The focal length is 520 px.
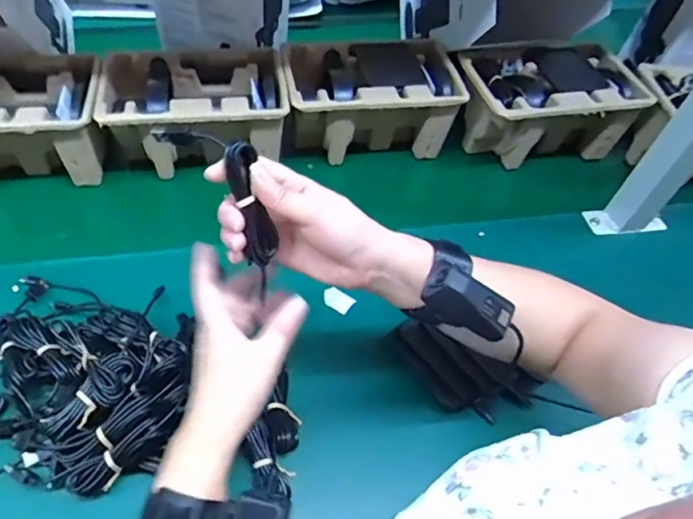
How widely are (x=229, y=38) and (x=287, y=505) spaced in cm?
61.0

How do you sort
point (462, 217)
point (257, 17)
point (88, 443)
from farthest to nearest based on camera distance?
point (462, 217) → point (257, 17) → point (88, 443)

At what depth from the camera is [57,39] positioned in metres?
0.70

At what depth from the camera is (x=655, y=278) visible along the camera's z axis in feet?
2.57

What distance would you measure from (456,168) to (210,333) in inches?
19.92

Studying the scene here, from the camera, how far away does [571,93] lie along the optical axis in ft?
2.25

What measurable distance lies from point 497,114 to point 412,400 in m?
0.37

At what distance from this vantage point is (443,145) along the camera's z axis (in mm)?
738

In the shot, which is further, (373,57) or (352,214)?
(373,57)

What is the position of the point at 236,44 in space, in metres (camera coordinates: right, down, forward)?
(-0.151, -0.297, 0.710)

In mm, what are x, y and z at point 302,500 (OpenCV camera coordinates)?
(-38, 206, 445)

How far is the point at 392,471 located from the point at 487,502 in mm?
193

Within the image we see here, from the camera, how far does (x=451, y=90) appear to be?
68.4cm

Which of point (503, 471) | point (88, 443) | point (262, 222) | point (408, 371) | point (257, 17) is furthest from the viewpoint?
point (257, 17)

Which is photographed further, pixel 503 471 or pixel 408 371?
pixel 408 371

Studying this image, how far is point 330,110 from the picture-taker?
63.6 centimetres

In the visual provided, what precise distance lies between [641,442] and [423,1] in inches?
27.62

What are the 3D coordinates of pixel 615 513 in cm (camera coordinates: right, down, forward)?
(12.5, 11.9, 25.7)

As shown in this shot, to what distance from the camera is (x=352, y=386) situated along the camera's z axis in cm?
51.7

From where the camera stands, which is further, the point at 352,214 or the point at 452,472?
the point at 352,214

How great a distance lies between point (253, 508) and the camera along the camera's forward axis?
315mm

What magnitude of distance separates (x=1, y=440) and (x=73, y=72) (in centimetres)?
43.8

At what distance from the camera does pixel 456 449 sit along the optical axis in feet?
1.62
